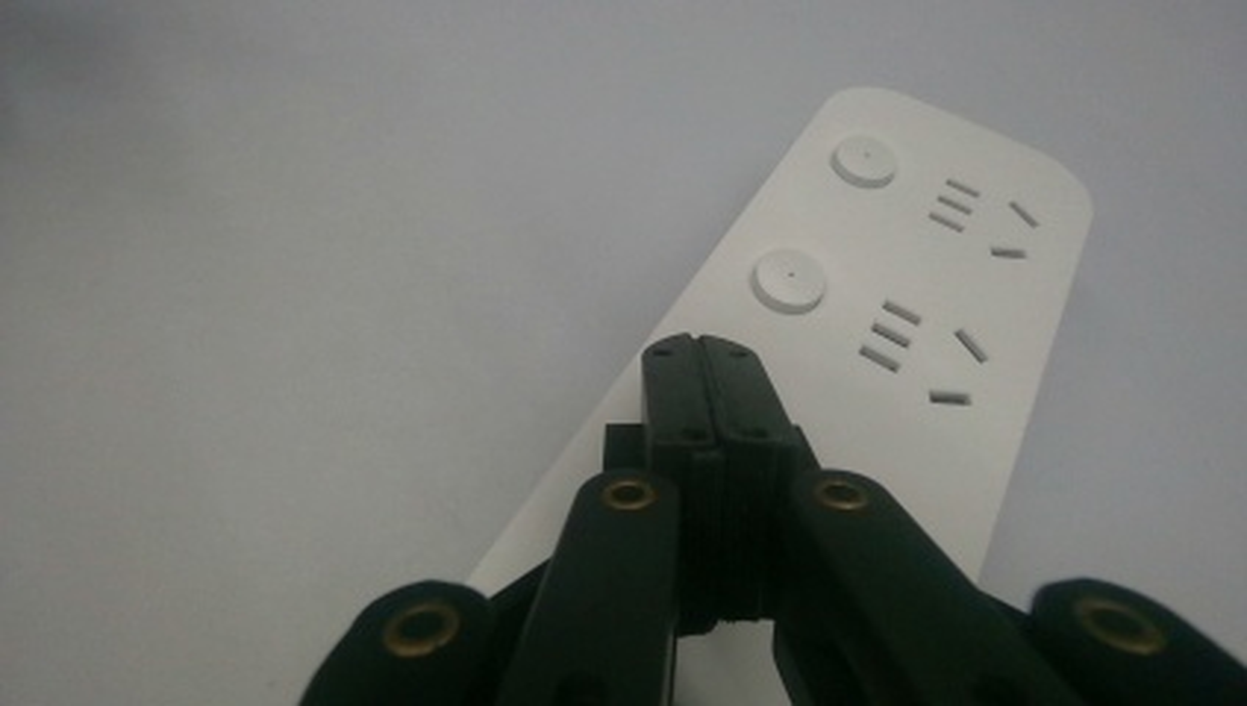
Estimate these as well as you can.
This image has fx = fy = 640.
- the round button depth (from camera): 12.7 centimeters
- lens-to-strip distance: 12.8 centimeters
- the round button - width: 1.5 centimeters
